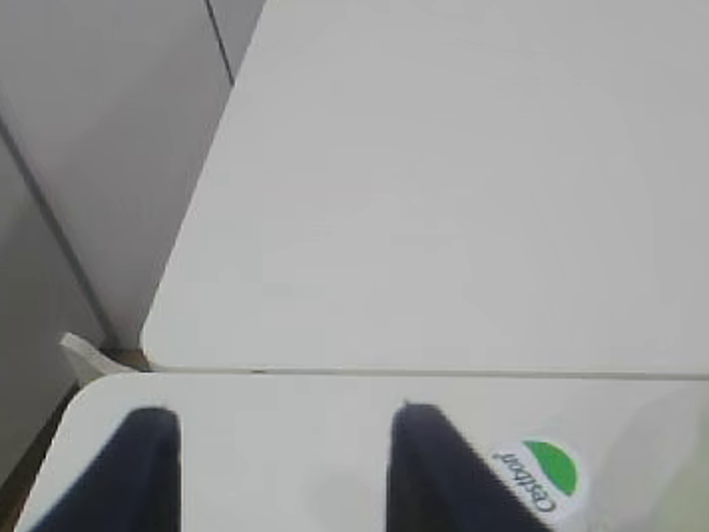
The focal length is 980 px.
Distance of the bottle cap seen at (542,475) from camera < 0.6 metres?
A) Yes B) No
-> A
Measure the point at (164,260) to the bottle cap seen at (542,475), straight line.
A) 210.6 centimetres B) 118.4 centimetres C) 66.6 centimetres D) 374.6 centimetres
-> B
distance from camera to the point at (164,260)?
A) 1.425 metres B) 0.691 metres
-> A
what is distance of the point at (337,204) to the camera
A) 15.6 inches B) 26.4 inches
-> B
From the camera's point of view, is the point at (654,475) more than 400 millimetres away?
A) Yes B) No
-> A
